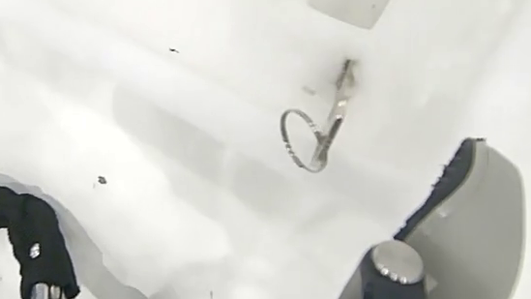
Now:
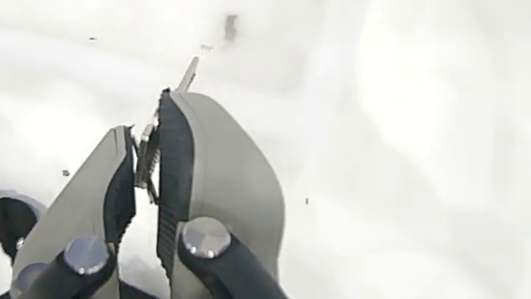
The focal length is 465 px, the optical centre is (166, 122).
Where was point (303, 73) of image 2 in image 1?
[427, 144]
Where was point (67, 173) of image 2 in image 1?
[103, 181]
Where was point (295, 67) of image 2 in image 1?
[419, 135]
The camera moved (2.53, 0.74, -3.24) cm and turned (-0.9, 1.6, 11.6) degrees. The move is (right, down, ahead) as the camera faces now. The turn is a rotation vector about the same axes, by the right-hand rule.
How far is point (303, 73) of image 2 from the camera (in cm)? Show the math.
Same point in image 1: (427, 144)
Lens distortion: too large to triangulate
Depth ≈ 17.8 cm
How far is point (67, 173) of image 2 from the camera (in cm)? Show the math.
Same point in image 1: (103, 181)
Lens distortion: small
Corrected for the turn = (103, 181) rotated by (0.9, -1.6, -11.6) degrees = (102, 187)
Disparity in x = 102 - 67 = 35 px
Pixels from centre = 102 - 166 = -64 px
Depth = (focal length * move right - pixels from centre * move ahead) / disparity = (465 * 2.53 - (-64) * (-3.24)) / 35 = (1176.45 - 207.36) / 35 = 969.09 / 35 = 27.7 cm
